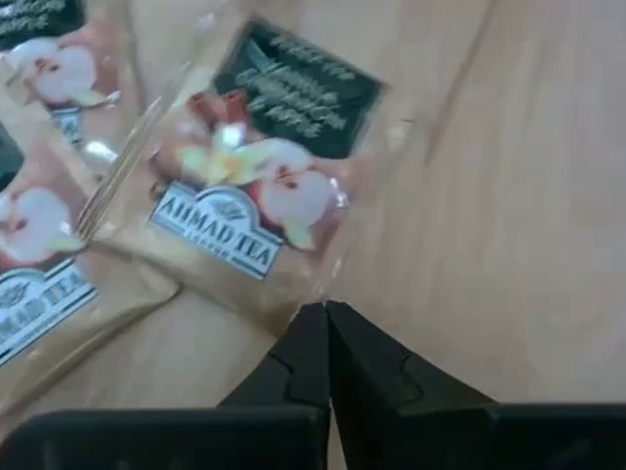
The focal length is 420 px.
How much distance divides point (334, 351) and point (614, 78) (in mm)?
115

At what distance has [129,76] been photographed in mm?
115

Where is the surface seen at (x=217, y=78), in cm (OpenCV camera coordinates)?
(-2.7, -4.3, 11.5)

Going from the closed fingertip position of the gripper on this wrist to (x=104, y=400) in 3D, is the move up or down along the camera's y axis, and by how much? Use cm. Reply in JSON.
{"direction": "down", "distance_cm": 2.0}

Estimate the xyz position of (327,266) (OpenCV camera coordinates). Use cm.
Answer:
(0.4, 0.8, 10.9)

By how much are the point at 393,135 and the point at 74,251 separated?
87 mm

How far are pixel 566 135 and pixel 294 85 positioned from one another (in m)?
0.077

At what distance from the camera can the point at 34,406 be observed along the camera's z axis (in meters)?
0.097

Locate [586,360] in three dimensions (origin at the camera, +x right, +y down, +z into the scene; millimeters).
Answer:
(68, 31, 109)

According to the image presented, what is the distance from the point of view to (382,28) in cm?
12.7

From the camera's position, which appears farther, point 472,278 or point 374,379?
point 472,278

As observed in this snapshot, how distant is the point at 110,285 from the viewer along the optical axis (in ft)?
0.320

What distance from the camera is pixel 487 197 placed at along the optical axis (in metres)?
0.117

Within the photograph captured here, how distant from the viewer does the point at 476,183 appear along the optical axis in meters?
0.117

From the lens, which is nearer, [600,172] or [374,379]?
[374,379]

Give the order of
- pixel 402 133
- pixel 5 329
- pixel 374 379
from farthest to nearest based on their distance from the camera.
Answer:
pixel 402 133, pixel 5 329, pixel 374 379

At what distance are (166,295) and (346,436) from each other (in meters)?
0.052

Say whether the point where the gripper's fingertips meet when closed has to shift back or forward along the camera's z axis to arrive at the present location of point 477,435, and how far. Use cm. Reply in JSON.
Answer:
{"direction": "back", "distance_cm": 7.1}

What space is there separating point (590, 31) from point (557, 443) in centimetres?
13.6

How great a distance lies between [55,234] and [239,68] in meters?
0.065

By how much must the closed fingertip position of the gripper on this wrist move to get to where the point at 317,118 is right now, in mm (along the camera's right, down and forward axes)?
(-1, -52, 5)

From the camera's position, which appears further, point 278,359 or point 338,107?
point 338,107

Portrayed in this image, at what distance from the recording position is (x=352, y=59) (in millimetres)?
124

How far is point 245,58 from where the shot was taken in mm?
117

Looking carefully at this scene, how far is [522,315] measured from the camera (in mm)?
110

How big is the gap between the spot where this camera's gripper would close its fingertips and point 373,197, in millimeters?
33

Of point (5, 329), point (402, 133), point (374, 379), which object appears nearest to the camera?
point (374, 379)
